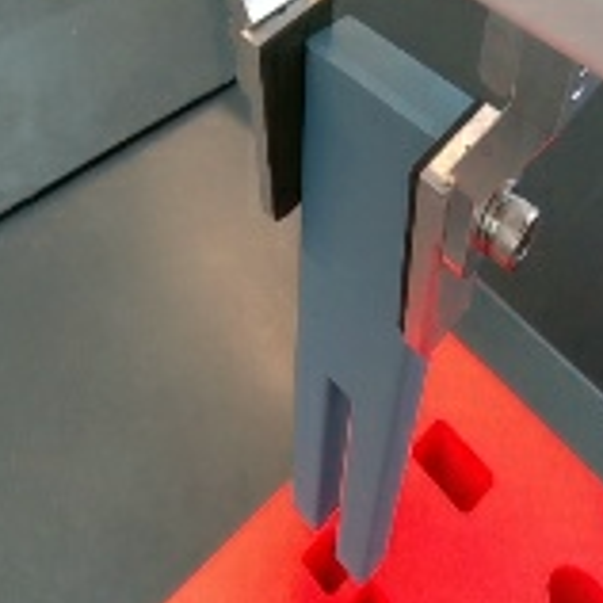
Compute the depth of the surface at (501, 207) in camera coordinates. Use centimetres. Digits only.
11

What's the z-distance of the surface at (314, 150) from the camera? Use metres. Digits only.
0.15

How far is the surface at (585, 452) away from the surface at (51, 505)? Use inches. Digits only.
12

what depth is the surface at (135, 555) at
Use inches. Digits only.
12

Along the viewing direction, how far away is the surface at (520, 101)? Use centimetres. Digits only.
11

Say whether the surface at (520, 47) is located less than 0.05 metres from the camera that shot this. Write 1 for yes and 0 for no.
0

